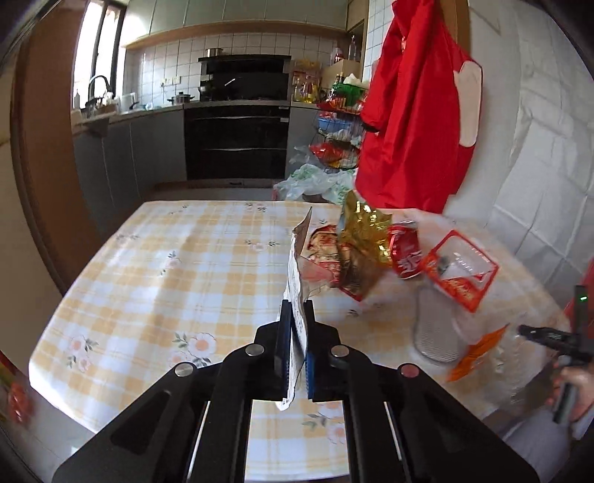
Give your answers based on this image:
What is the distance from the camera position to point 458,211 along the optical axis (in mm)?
681

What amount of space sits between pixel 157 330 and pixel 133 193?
1.640m

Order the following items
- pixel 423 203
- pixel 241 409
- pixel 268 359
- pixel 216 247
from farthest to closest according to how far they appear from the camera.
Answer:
pixel 423 203 → pixel 216 247 → pixel 268 359 → pixel 241 409

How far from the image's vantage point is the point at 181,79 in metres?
1.708

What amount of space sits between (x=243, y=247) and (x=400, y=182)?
49.3 cm

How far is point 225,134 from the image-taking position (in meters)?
1.697

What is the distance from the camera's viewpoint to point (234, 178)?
1942 millimetres

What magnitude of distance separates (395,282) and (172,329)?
372mm

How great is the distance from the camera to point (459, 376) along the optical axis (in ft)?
0.704

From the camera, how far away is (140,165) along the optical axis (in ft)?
4.754

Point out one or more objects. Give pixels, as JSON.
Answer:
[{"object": "wire rack", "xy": [336, 126]}, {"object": "wrapper", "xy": [297, 275]}]

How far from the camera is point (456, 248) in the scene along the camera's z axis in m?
0.360

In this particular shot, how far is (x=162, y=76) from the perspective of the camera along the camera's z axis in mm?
1634

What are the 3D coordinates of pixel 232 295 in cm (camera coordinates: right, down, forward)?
(-9.4, 7.3, 33.1)

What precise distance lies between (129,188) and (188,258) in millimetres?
1472

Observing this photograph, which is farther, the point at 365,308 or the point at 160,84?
the point at 160,84

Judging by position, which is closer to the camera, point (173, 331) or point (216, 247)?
point (173, 331)

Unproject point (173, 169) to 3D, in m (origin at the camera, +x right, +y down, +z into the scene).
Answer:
(-1.099, -0.694, 1.774)
